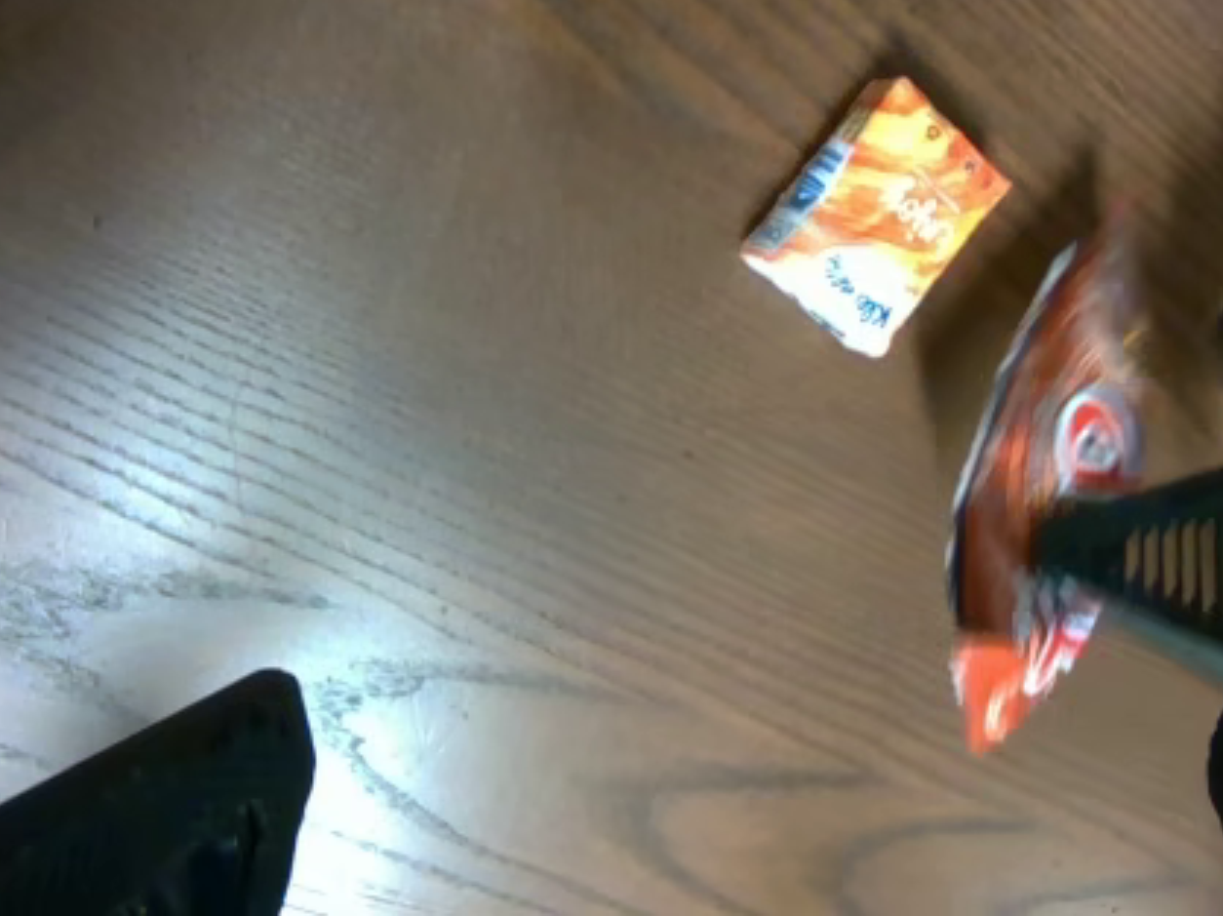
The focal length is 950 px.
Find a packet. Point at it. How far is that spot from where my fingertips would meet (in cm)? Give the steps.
Where the fingertips would meet: pixel (746, 728), depth ≈ 9.5 cm
Packet: pixel (861, 232), depth ≈ 29.3 cm
Ahead = object depth - fingertip depth = 29.3 - 9.5 = 19.8 cm
Right of the fingertips ≈ 3.3 cm
Down from the fingertips ≈ -8.3 cm
Distance = √(ahead² + right² + down²) = √(19.8² + 3.3² + (-8.3)²) = 21.7 cm
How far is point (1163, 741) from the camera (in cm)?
42.4
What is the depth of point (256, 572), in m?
0.29
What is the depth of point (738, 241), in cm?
31.0
